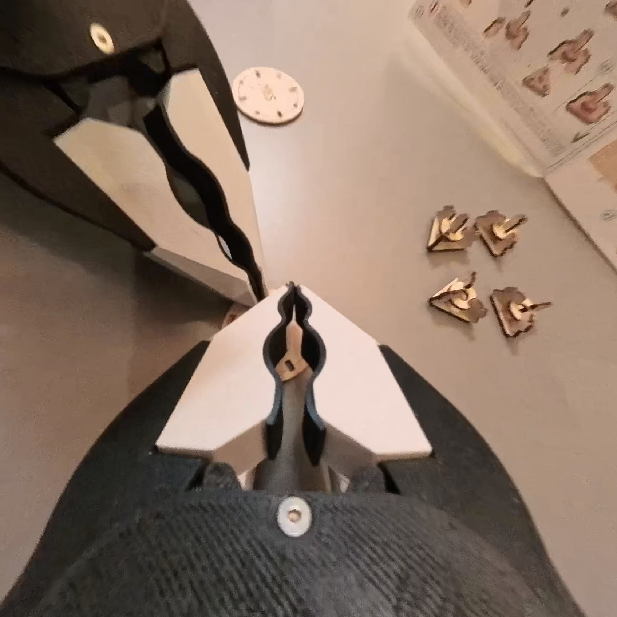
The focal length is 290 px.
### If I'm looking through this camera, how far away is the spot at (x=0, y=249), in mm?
148 mm

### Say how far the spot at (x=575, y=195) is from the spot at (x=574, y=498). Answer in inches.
8.4 in

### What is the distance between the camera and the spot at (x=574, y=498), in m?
0.167 m

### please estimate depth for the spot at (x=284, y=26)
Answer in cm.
25.1 cm

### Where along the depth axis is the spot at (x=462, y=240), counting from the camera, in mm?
202 mm

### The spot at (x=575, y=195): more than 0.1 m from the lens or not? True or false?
true

